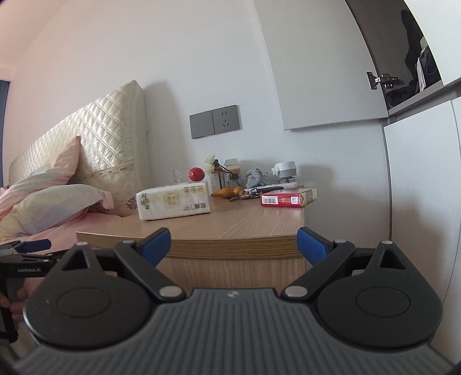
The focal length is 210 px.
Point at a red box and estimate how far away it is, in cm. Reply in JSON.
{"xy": [296, 197], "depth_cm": 31.0}
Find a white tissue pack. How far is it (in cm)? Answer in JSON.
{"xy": [188, 198], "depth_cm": 37.1}
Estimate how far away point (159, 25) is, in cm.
73.3
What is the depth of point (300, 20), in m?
0.561
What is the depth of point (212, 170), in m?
0.627
